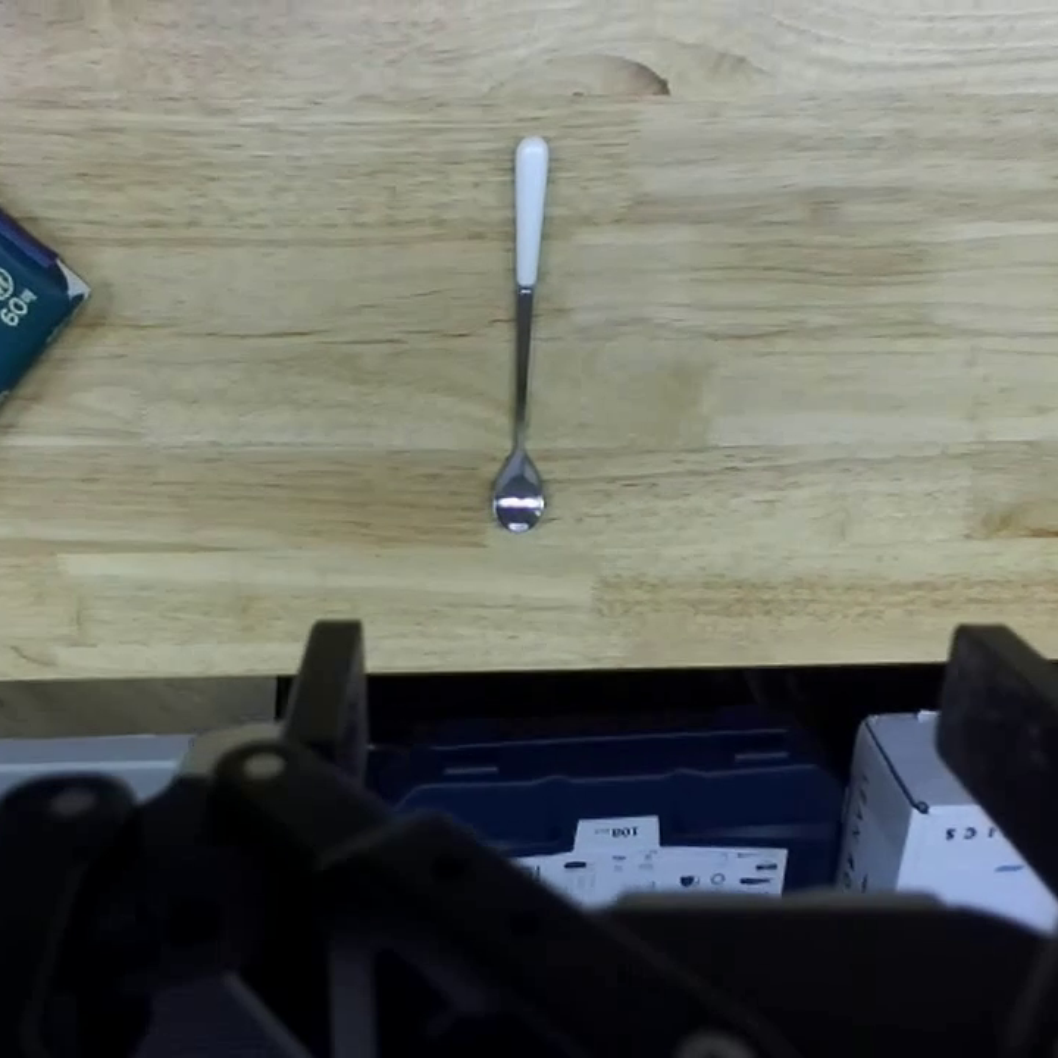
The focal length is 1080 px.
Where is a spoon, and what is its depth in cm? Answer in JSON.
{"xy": [515, 487], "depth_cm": 49.8}
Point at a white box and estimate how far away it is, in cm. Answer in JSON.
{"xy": [926, 847], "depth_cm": 80.2}
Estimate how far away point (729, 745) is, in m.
0.883
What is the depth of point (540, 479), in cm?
50.8
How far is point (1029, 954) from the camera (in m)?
0.088
